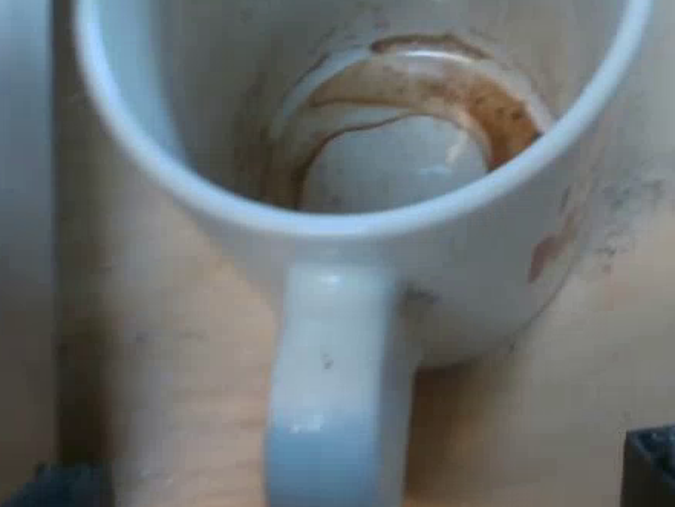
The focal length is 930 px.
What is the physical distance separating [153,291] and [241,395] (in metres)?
0.034

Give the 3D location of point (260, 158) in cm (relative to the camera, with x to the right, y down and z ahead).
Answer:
(-1.7, -2.1, 21.3)

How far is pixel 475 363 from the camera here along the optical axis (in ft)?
0.679

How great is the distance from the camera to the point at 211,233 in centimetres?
13.9

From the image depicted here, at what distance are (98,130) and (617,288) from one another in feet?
0.436

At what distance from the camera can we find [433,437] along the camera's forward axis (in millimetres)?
203

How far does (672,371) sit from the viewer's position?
0.656 feet

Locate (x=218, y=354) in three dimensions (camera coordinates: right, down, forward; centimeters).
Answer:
(-2.8, 2.4, 21.7)

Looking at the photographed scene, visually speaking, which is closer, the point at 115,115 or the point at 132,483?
the point at 115,115

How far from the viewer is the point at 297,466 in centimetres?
12.8

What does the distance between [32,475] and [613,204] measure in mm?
137

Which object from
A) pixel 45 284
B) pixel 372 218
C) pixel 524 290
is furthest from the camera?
pixel 45 284

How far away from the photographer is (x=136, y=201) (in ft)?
0.764

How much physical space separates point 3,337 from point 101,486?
83 mm

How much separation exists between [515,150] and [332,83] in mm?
45

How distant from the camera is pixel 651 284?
0.207 m

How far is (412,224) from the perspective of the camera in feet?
0.399

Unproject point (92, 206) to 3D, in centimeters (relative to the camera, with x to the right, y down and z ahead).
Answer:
(-6.0, -1.2, 23.4)

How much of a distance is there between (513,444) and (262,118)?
90 millimetres

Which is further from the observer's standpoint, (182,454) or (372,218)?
(182,454)

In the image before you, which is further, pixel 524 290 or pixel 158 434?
pixel 158 434

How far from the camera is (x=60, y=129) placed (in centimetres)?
24.3

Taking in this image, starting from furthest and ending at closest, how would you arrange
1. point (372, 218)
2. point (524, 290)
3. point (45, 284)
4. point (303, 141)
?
1. point (303, 141)
2. point (45, 284)
3. point (524, 290)
4. point (372, 218)
